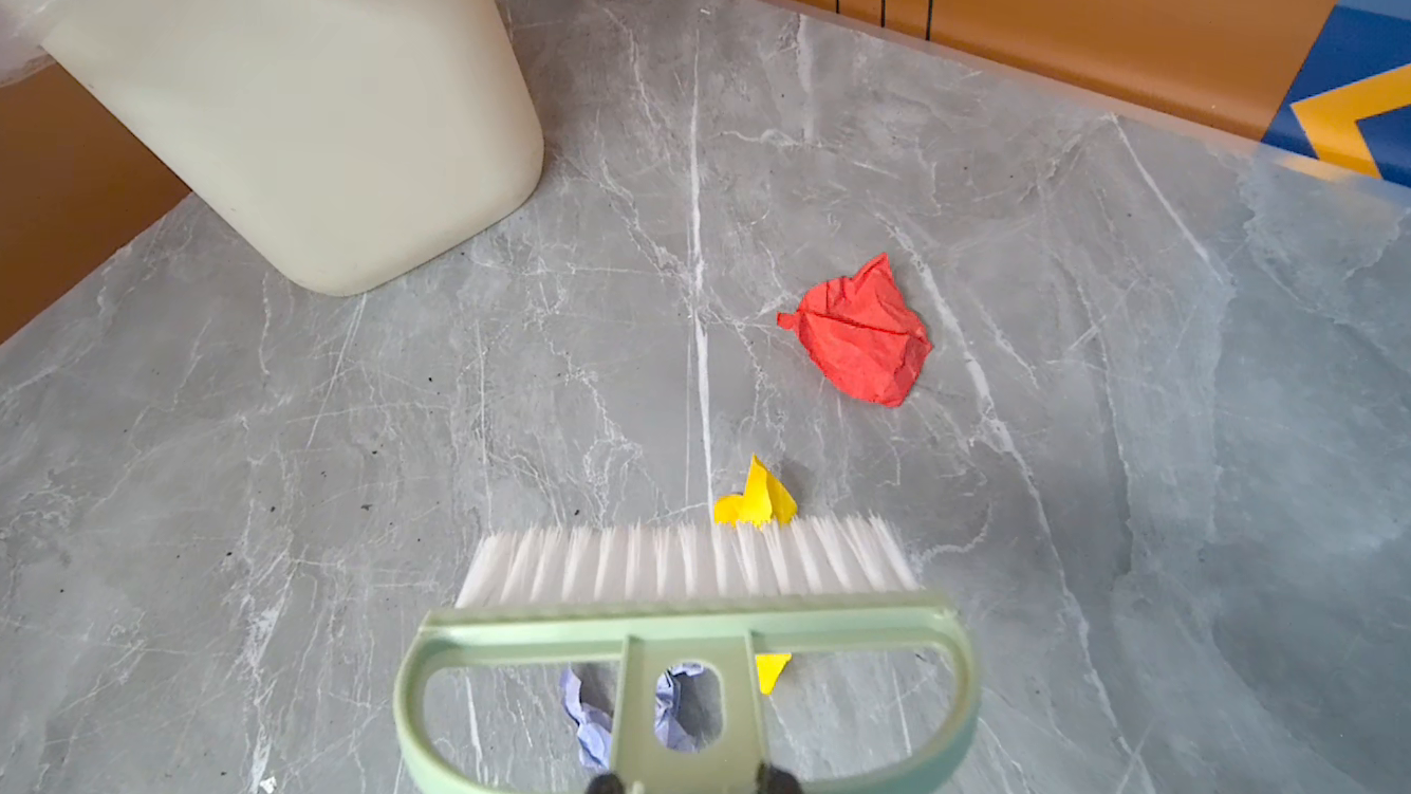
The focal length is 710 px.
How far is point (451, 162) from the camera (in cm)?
39.9
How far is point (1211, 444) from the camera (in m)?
0.291
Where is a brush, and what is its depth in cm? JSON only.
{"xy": [691, 626], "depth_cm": 11.7}
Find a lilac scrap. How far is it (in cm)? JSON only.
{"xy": [591, 718], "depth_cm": 27.8}
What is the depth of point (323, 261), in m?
0.410
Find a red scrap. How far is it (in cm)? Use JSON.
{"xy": [866, 332], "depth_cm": 32.8}
